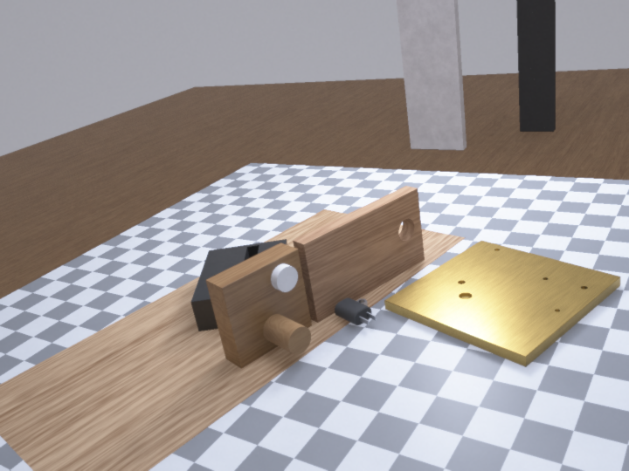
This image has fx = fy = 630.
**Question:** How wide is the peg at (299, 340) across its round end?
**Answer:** approx. 3 cm

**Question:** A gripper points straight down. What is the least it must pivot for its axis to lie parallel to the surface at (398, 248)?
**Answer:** approx. 0 deg

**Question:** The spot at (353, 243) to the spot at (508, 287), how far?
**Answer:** approx. 20 cm

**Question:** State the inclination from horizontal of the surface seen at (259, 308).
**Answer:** approx. 90 deg

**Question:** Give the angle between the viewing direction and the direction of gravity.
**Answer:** approx. 66 deg

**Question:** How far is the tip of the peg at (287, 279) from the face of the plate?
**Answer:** approx. 1 cm

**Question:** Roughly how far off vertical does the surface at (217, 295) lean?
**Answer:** approx. 0 deg

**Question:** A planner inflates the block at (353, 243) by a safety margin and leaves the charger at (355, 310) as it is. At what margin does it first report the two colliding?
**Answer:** approx. 1 cm

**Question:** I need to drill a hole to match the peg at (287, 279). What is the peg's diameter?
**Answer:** approx. 3 cm

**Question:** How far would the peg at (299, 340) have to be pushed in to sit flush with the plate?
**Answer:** approx. 5 cm

